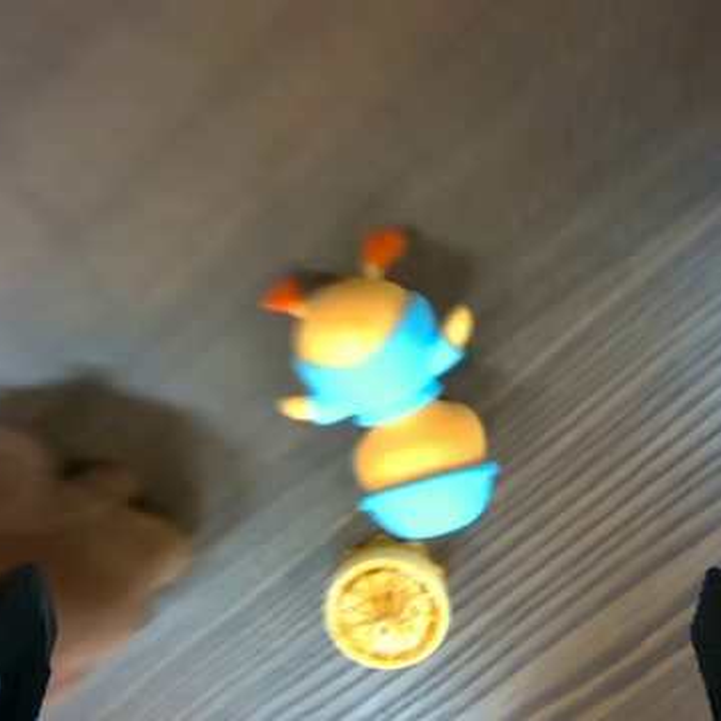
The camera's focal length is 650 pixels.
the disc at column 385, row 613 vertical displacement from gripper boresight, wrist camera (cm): 14.0 down
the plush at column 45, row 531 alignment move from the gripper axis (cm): 12.2 left; 8.3 down
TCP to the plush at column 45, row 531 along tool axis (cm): 11.4
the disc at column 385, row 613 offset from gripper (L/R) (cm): 0.2 right
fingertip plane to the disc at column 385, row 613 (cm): 13.1
